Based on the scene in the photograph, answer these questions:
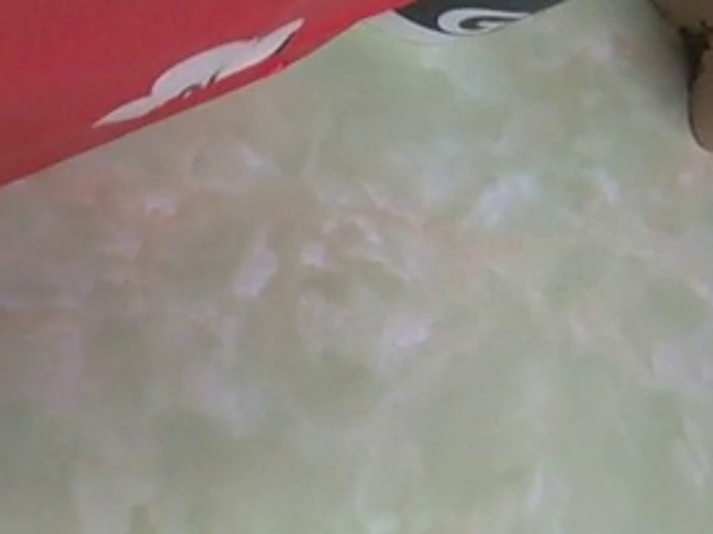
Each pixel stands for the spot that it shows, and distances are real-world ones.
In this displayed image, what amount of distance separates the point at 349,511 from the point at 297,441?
20mm

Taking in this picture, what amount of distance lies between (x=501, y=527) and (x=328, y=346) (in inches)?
2.44

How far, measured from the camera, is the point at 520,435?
0.25m

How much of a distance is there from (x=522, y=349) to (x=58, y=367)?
112 mm

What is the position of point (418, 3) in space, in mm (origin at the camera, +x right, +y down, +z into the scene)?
(14, -59, 236)

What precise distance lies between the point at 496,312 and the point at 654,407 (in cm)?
5.8

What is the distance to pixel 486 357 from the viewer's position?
0.806 feet

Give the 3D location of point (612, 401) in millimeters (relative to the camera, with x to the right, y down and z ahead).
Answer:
(67, 35, 264)

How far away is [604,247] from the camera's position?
0.891 ft

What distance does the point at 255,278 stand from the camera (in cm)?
21.8

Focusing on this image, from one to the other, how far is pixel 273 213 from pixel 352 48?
0.05m

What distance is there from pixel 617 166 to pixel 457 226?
0.195 feet

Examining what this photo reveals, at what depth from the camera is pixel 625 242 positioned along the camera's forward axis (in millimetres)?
276

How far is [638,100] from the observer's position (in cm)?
28.8

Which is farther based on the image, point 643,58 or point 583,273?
point 643,58

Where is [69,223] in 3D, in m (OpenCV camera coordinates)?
(-0.054, -0.008, 0.200)

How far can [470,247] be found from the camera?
0.816 feet

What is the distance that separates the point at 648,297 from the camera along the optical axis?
27.8 centimetres

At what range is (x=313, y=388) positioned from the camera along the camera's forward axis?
22.1 centimetres
